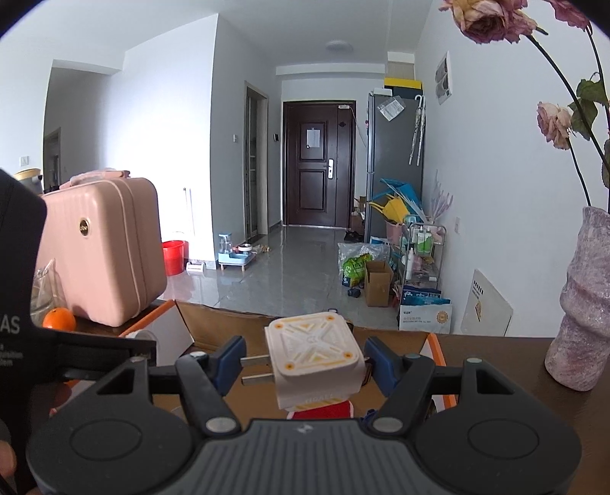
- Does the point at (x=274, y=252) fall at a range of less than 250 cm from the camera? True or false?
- false
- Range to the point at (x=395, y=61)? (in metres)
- Its depth is about 2.574 m.
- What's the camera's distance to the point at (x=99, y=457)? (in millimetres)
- The depth is 36 mm.
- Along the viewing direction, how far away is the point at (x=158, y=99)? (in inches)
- The camera is 87.8 in from the point at (x=158, y=99).
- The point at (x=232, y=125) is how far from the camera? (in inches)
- Roughly 106.9 in from the viewpoint.
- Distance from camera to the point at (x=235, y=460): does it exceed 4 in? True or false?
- false
